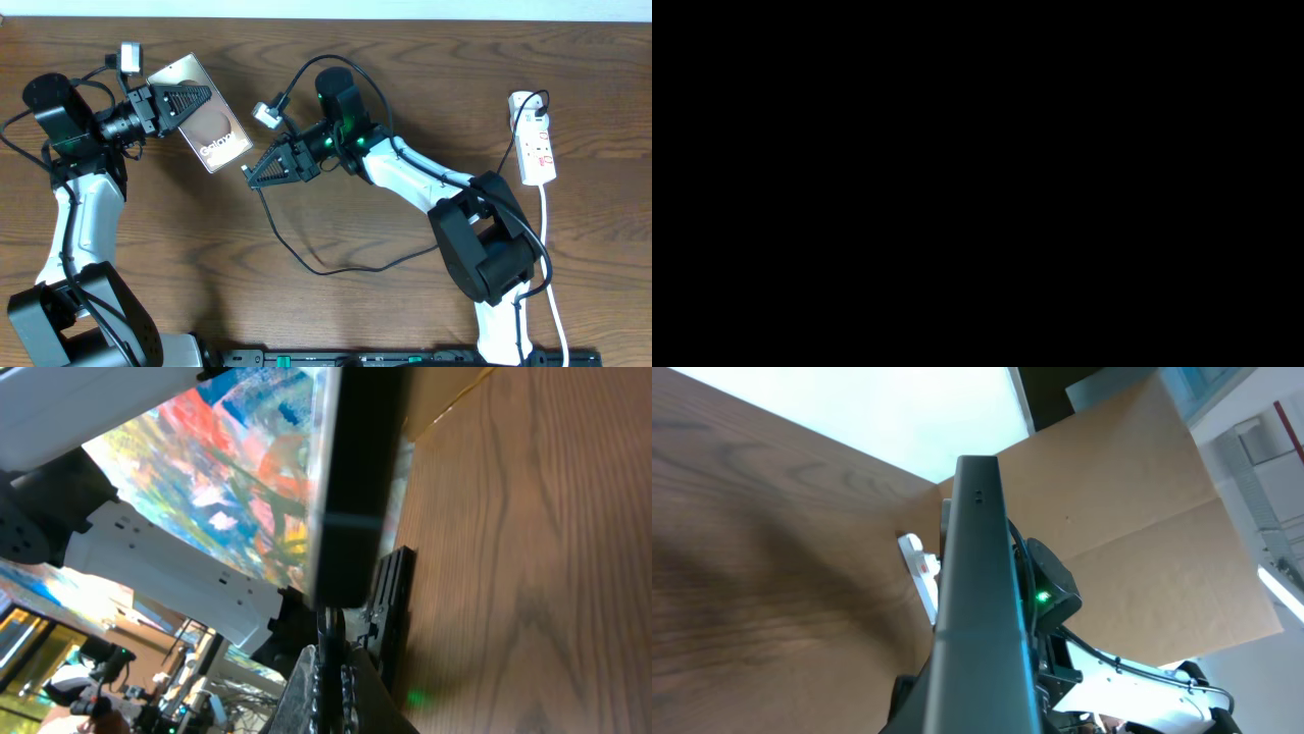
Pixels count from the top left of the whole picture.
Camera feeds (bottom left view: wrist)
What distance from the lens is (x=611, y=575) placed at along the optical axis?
247mm

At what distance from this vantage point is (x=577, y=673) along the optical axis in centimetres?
23.2

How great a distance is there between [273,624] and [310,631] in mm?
41

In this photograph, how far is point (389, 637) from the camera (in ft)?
1.371

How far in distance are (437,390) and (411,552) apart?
37.6 centimetres

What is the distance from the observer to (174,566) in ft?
1.003

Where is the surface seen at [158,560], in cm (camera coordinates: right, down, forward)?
(-15.0, 1.1, 30.0)

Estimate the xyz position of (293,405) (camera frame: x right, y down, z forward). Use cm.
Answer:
(-7.2, -35.4, 81.1)

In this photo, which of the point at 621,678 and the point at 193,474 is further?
the point at 193,474

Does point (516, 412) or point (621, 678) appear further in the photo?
point (516, 412)

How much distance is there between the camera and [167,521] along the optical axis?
142.0cm

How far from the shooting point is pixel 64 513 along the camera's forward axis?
0.896 feet

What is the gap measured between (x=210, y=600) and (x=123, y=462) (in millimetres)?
1140

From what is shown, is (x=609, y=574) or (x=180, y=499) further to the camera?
(x=180, y=499)

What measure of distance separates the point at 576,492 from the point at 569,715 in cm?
20.2

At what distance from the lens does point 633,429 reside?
0.964 feet

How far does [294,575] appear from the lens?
1485 millimetres
